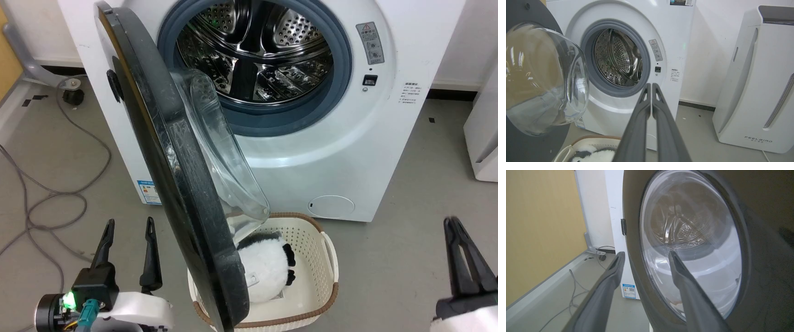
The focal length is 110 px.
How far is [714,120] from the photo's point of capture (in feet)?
2.56

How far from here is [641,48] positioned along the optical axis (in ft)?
1.36

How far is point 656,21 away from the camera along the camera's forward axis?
355 millimetres

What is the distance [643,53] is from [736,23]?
2.232ft

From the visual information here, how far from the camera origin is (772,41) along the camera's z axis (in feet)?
1.31

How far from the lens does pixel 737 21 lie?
2.211ft

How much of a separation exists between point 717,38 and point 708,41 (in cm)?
6.3

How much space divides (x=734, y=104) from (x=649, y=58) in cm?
52.5

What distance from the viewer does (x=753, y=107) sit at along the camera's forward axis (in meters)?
0.51

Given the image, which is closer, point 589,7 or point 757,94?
point 589,7

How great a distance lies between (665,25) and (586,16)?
31.6 centimetres

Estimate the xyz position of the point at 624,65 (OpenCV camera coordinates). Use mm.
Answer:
(-198, -123, 890)

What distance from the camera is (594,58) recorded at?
0.56 meters

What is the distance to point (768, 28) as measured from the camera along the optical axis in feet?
1.28

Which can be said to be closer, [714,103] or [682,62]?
[682,62]

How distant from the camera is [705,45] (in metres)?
0.78

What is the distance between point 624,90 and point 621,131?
0.767ft

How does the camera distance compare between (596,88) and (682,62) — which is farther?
(596,88)

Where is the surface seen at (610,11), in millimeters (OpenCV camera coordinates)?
(-140, -247, 394)

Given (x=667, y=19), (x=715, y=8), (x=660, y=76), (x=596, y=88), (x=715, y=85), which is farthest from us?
(x=715, y=85)

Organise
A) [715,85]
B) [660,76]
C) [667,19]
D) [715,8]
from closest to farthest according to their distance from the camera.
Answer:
[667,19] < [660,76] < [715,8] < [715,85]

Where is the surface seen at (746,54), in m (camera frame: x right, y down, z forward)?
(0.436, -0.115, 0.484)

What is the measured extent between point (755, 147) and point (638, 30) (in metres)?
0.90
